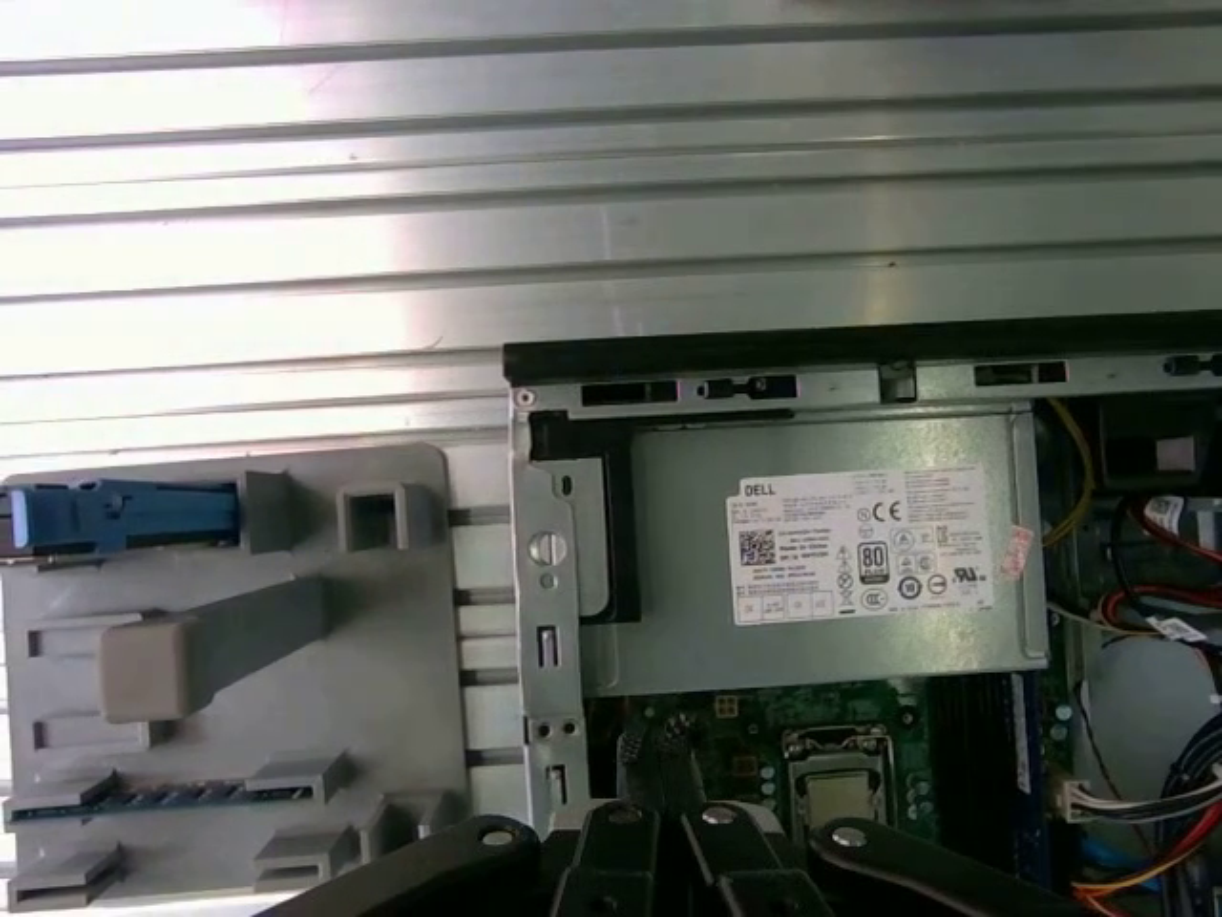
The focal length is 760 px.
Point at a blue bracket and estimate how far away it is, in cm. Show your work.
Pixel: (96, 516)
Opposite edges: (118, 481), (120, 550)
Size in the image = √((120 - 118)² + (550 - 481)²) = 69 px
Physical size ≈ 2.3 cm
Distance from the camera = focal length · physical size / size in the image = 760 · 2.3 / 69 = 25.3 cm
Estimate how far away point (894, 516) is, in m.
0.220
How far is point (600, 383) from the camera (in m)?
0.210
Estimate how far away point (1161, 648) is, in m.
0.369
